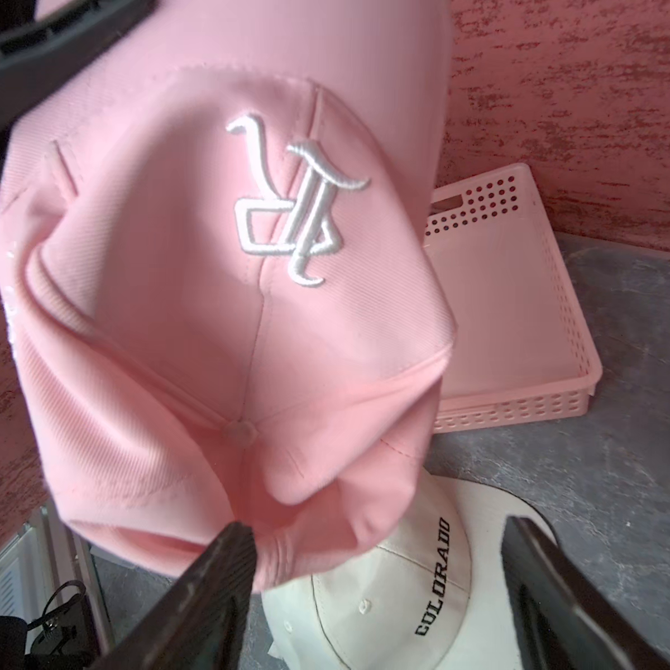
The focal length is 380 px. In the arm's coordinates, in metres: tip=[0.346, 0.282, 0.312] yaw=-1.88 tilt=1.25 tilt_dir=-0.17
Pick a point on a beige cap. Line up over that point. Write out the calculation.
Beige cap: at (384, 597)
Spot straight below the gripper: (517, 658)
Offset right in the picture ≈ -0.073 m
Offset up in the picture ≈ 0.024 m
Picture right, in the arm's axes = (cos(yaw), sin(yaw)) = (cos(-1.88), sin(-1.88)) = (-0.304, -0.953)
Picture up, in the arm's axes = (-sin(yaw), cos(yaw)) = (0.953, -0.304)
Move = offset right × picture right + offset up × picture up = -0.073 × (-0.304, -0.953) + 0.024 × (0.953, -0.304) = (0.045, 0.062) m
Goal = tip + move = (0.346, 0.282) + (0.045, 0.062) = (0.391, 0.344) m
Length of the move = √(0.045² + 0.062²) = 0.077 m
Already lined up (within 0.02 m)? 0.077 ≥ 0.02, so no
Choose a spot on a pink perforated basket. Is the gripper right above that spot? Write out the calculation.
Pink perforated basket: at (506, 301)
Spot straight below the gripper: (517, 658)
Offset right in the picture ≈ 0.070 m, ignoring height (the point only appears left of the landing spot because of the viewpoint)
Offset up in the picture ≈ 0.334 m
Picture right, in the arm's axes = (cos(yaw), sin(yaw)) = (cos(-1.88), sin(-1.88)) = (-0.304, -0.953)
Picture up, in the arm's axes = (-sin(yaw), cos(yaw)) = (0.953, -0.304)
Move = offset right × picture right + offset up × picture up = 0.070 × (-0.304, -0.953) + 0.334 × (0.953, -0.304) = (0.297, -0.168) m
Goal = tip + move = (0.346, 0.282) + (0.297, -0.168) = (0.643, 0.114) m
Length of the move = √(0.297² + (-0.168)²) = 0.341 m
Lined up (within 0.02 m)? 0.341 ≥ 0.02, so no
